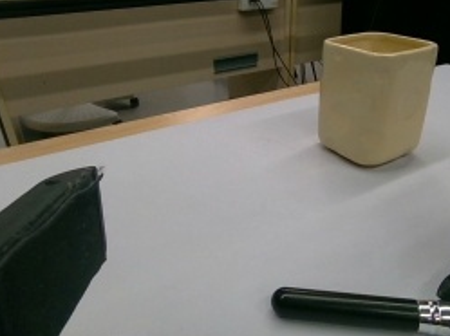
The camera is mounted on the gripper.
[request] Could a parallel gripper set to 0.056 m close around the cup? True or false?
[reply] False
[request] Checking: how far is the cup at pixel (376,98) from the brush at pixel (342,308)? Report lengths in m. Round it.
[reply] 0.19
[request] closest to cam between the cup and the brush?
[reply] brush
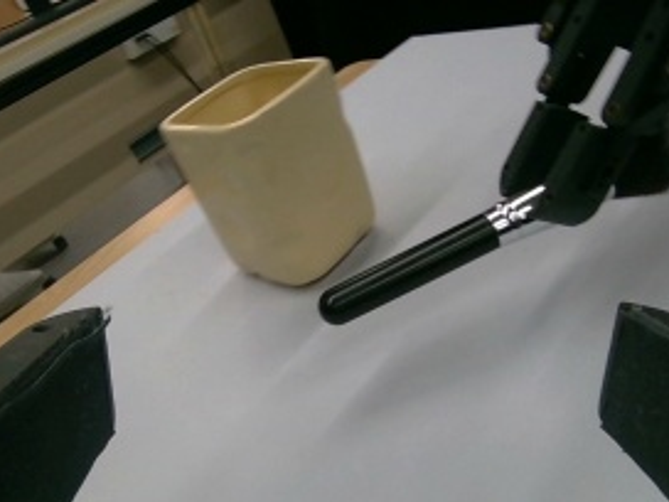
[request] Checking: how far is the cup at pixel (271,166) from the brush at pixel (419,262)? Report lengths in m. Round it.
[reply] 0.10
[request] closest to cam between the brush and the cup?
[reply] brush
